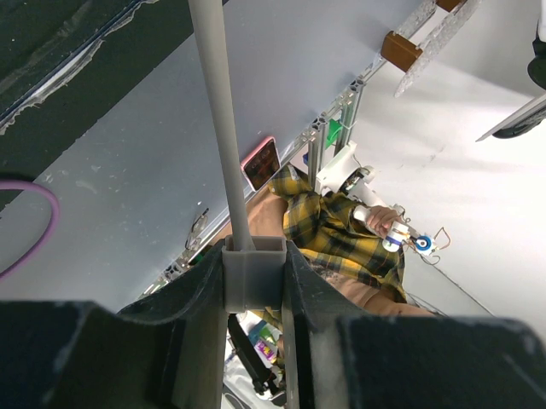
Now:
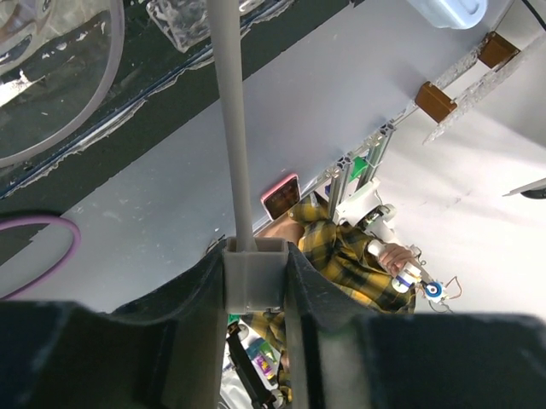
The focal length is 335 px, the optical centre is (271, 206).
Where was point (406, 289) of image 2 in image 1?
[396, 248]
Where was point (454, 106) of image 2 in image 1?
[419, 51]
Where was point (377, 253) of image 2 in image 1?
[363, 218]
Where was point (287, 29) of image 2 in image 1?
out of view
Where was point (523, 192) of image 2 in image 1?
[495, 134]
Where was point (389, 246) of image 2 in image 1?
[374, 209]
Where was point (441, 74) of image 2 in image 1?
[403, 22]
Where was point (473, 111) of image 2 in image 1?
[436, 63]
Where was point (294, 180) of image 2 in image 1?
[272, 143]
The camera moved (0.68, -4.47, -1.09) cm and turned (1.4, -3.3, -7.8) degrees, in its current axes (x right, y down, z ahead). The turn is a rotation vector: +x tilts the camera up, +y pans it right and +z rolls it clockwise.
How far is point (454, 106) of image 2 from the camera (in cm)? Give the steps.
Same point in image 1: (419, 51)
Lens distortion: small
With the camera's turn undone = (419, 51) rotated by (-1.4, 3.3, 7.8) degrees = (461, 80)
Parallax in y = 80 - 106 = -26 px
Pixels from centre = 80 - 206 = -126 px
Depth = (focal length × move down - pixels from centre × move ahead) / parallax = (335 × (-4.47) - (-126) × (-1.09)) / (-26) = (-1497.45 - 137.34) / (-26) = -1634.79 / (-26) = 62.9 cm
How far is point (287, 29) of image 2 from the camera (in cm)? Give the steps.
Same point in image 1: out of view, so can't triangulate
Depth ≈ 29.5 cm
